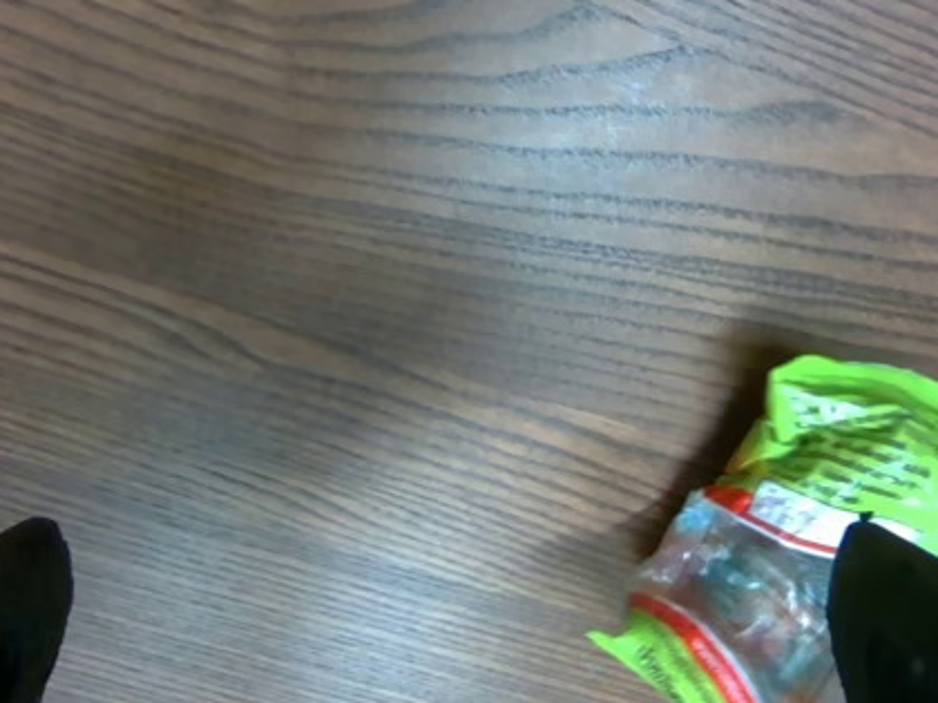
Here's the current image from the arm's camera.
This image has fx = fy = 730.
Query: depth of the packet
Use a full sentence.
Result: In this image, the depth of the packet is roughly 212mm.
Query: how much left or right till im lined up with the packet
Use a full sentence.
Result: Taken left-right from the claw, the packet is located 129mm right.
